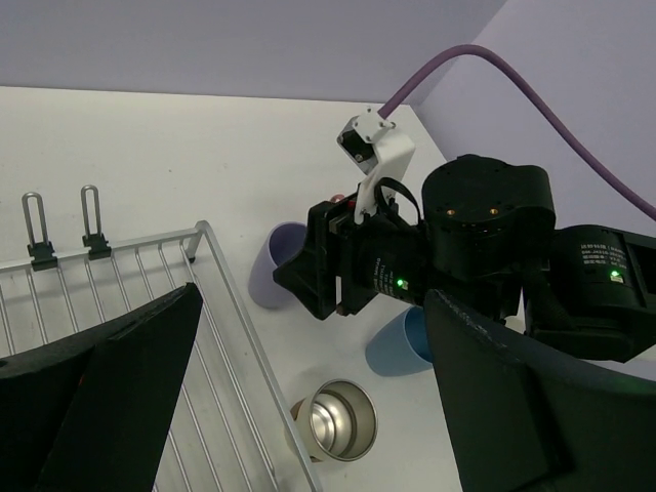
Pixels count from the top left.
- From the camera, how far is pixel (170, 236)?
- 42 centimetres
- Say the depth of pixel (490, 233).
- 22 centimetres
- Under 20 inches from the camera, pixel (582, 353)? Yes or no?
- yes
